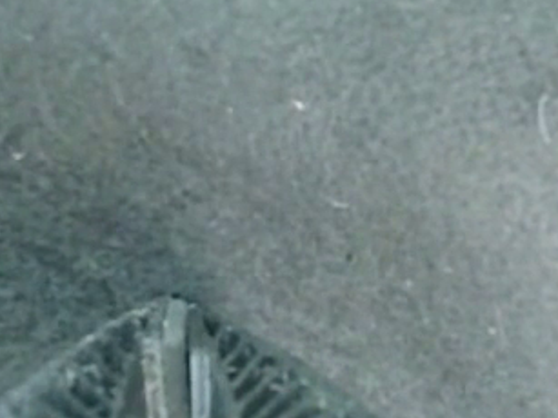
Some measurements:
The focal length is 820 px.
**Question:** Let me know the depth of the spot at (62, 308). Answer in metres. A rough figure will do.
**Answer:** Depth: 0.15 m.

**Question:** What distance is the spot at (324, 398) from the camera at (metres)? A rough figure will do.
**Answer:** 0.11 m from the camera.

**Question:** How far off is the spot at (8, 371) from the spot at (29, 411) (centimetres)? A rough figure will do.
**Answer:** Roughly 4 cm.

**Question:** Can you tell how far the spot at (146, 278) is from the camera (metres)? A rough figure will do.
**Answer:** Looks like 0.15 m.

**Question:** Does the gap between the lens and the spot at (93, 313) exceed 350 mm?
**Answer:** no

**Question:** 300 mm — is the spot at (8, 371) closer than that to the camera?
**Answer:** yes

